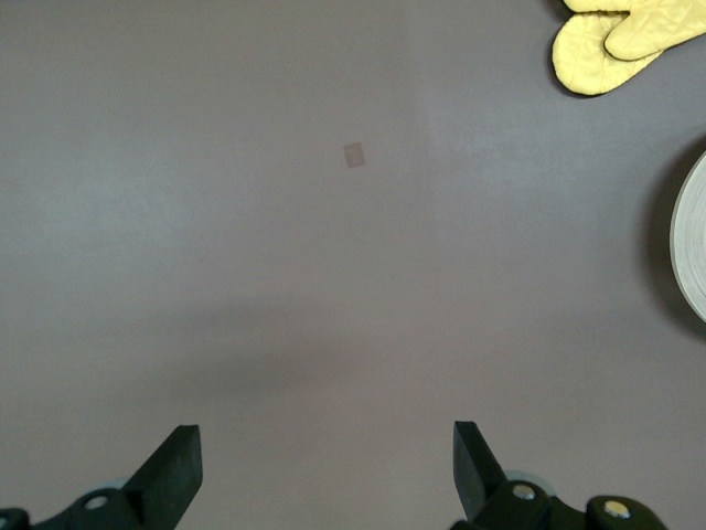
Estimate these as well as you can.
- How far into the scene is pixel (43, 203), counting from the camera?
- 58.9 centimeters
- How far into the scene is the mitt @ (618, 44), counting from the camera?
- 50.4 centimeters
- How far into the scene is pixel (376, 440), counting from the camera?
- 60.0 centimeters
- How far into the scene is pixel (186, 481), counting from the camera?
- 13.9 centimeters
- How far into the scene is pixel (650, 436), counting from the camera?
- 57.7 centimeters
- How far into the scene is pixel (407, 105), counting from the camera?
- 54.7 centimeters
